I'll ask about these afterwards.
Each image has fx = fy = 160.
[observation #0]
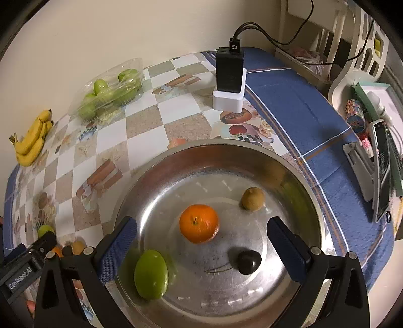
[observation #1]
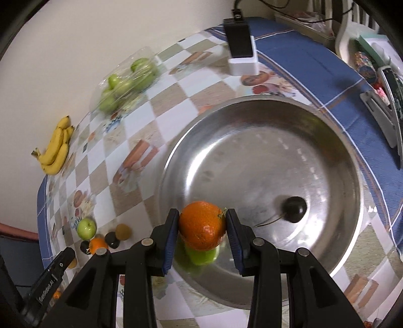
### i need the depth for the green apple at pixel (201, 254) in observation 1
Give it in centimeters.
13.5 cm

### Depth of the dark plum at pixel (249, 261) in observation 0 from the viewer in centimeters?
12.6 cm

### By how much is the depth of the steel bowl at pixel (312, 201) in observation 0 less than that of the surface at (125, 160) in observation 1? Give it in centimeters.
11.1 cm

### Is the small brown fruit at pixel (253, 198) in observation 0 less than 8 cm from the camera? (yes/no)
No

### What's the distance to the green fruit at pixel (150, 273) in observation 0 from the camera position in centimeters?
12.2 cm

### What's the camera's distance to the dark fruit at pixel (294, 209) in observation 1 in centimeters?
12.6 cm

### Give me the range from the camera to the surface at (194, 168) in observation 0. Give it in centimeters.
18.4 cm

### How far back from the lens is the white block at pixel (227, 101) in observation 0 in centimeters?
21.4 cm

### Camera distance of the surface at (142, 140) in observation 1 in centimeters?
23.8 cm

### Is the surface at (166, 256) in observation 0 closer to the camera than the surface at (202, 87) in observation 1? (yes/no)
Yes

